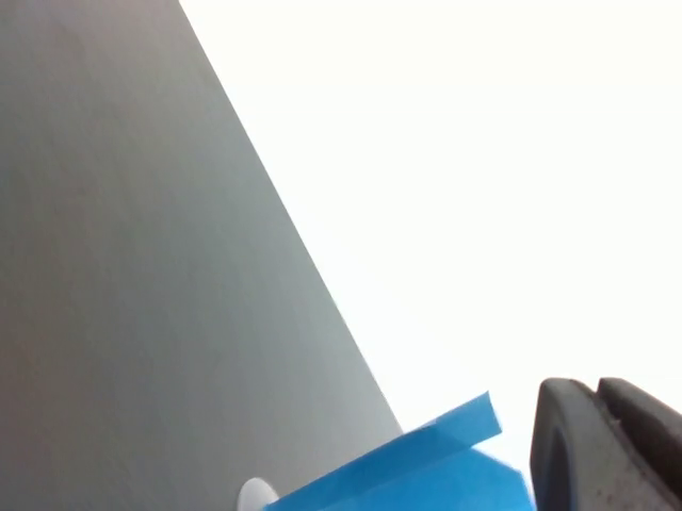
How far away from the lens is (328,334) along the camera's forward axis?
589 mm

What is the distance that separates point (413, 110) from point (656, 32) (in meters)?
0.206

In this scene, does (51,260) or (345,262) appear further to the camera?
(345,262)

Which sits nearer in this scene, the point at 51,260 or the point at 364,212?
the point at 51,260

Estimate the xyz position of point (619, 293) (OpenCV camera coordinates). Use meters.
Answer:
(0.265, 0.030, 0.627)

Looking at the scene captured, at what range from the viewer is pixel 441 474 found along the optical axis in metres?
0.268

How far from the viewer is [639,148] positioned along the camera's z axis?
1.876 ft

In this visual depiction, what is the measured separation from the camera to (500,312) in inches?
25.64

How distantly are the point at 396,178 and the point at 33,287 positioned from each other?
428 millimetres

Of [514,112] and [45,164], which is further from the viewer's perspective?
[514,112]

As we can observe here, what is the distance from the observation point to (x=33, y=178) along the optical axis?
0.250 meters

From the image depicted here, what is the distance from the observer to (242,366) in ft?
1.186

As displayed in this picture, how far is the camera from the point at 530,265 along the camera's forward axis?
2.061 ft

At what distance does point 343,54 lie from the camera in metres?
0.576

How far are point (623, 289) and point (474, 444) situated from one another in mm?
420

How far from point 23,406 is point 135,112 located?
215 mm

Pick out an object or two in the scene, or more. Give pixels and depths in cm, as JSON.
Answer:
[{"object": "blue paper cone", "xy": [426, 463], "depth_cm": 27.4}]

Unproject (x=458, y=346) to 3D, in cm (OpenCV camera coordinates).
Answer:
(11.9, 8.8, 67.4)
